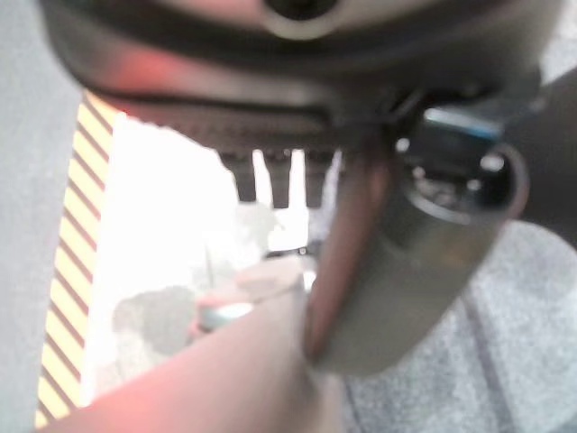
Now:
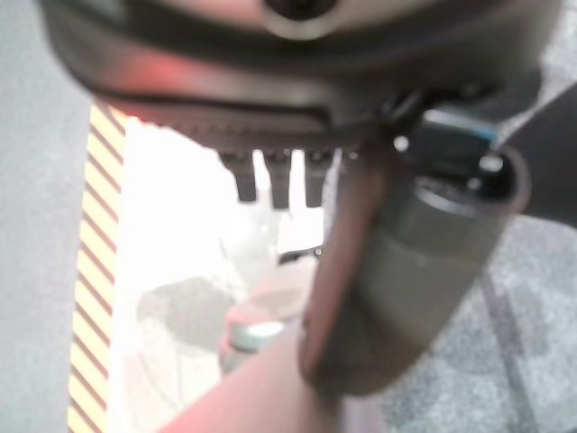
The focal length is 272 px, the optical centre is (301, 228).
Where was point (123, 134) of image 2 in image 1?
[111, 133]
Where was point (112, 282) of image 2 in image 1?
[90, 281]
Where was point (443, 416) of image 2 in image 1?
[423, 419]
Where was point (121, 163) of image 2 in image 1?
[106, 162]
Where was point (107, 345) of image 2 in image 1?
[81, 345]
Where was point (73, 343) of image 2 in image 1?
[45, 343]
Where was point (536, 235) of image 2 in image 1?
[509, 240]
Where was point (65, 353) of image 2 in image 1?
[36, 354]
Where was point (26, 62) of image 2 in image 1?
[17, 60]
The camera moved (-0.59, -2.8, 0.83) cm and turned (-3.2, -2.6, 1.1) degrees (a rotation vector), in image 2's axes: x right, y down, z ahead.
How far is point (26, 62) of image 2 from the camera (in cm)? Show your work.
Match in image 1: (17, 60)
Lens distortion: too large to triangulate
Depth ≈ 54.9 cm
